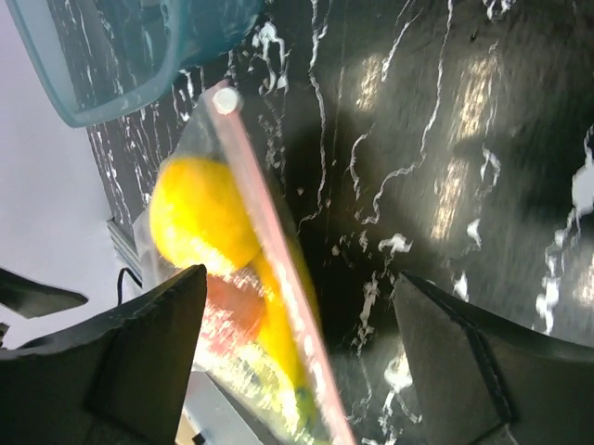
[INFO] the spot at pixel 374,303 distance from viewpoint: 12.4 cm
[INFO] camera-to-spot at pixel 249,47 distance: 24.4 cm
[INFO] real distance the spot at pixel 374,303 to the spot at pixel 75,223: 82.7 cm
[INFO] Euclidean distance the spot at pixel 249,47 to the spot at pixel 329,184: 10.8 cm
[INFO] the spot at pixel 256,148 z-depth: 28.1 cm
